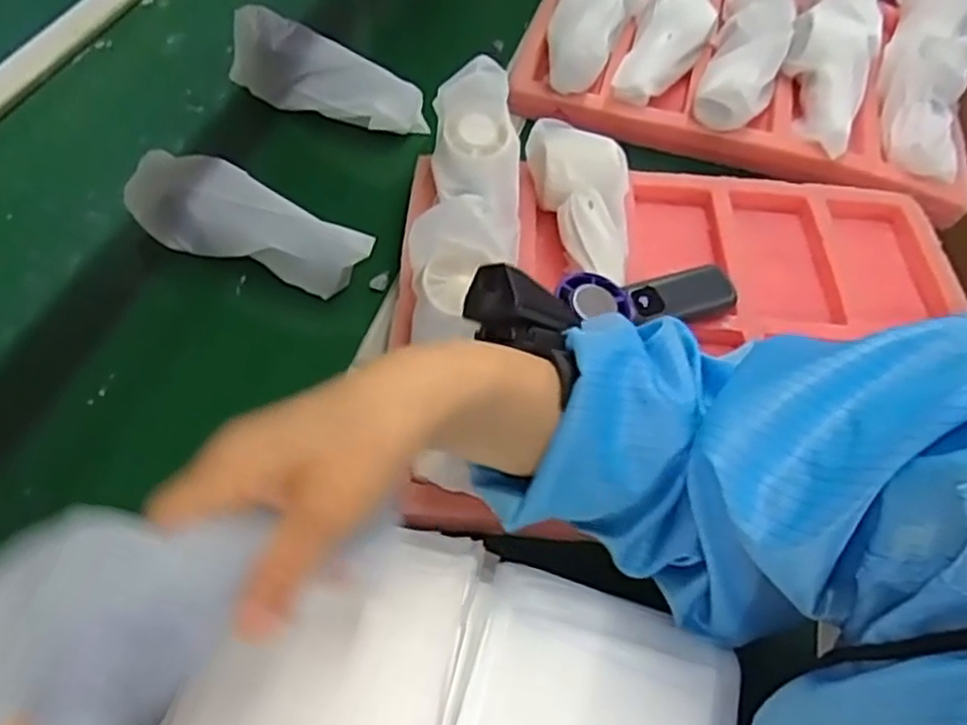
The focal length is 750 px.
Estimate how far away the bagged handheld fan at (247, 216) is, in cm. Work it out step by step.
Endpoints: (132, 173), (349, 281)
True size ≈ 18.4 cm
Size in pixels = √((349 - 132)² + (281 - 173)²) = 242 px
Distance from the camera = focal length · true size / size in pixels = 750 · 18.4 / 242 = 57.0 cm
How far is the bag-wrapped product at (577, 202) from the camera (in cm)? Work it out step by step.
Endpoints: (537, 120), (622, 284)
True size ≈ 14.6 cm
Size in pixels = √((622 - 537)² + (284 - 120)²) = 185 px
Distance from the camera = focal length · true size / size in pixels = 750 · 14.6 / 185 = 59.2 cm
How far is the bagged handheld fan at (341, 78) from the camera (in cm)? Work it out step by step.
Endpoints: (233, 32), (426, 133)
True size ≈ 19.7 cm
Size in pixels = √((426 - 233)² + (133 - 32)²) = 218 px
Distance from the camera = focal length · true size / size in pixels = 750 · 19.7 / 218 = 67.8 cm
